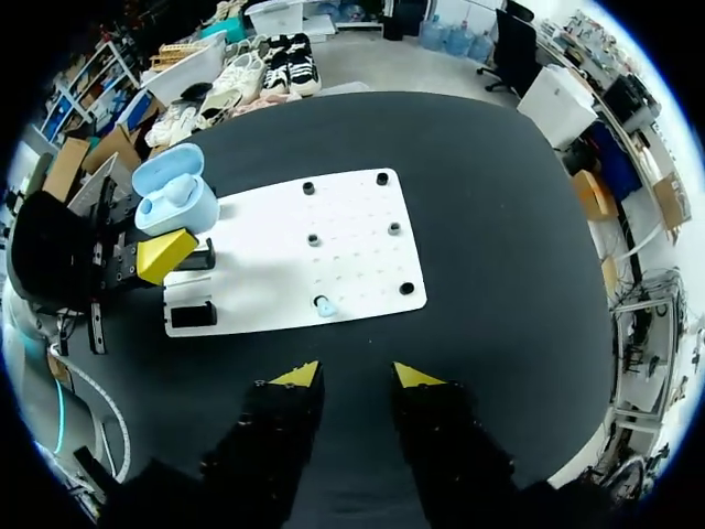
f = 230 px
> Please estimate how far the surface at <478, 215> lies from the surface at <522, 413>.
roughly 26.0 cm
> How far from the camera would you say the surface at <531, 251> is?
Maybe 24.1 cm.
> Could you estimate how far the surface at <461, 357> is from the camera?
It's roughly 21.5 cm from the lens.
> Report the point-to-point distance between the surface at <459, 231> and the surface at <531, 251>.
My estimate is 11.3 cm.
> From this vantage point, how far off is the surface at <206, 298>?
Looks like 21.2 cm.
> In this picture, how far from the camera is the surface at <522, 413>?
That's 20.0 cm.
